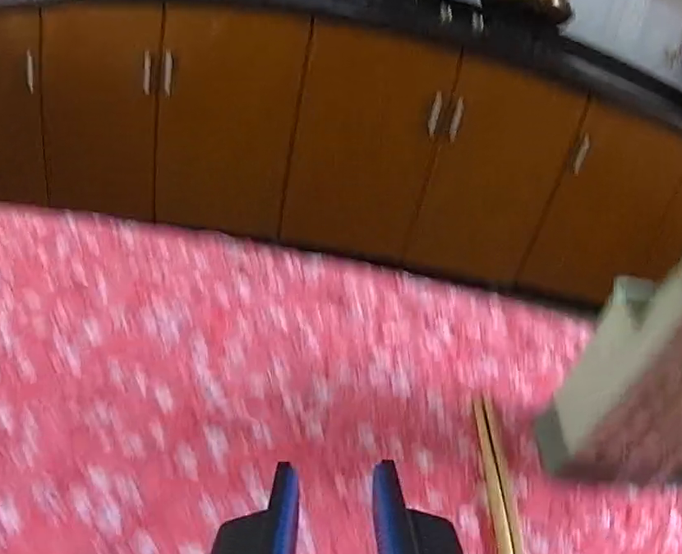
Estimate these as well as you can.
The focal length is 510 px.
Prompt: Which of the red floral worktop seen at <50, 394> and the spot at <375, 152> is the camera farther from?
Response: spot at <375, 152>

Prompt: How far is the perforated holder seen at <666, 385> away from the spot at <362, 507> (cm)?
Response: 16.7

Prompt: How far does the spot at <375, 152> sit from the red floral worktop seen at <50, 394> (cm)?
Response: 121.9

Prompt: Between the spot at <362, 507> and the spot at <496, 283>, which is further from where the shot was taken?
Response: spot at <496, 283>

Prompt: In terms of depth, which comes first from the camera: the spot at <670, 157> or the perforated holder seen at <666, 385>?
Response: perforated holder seen at <666, 385>

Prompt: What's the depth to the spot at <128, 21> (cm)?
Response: 113.3

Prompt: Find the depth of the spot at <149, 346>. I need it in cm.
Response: 28.5

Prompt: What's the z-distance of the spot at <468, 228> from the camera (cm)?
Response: 148.6

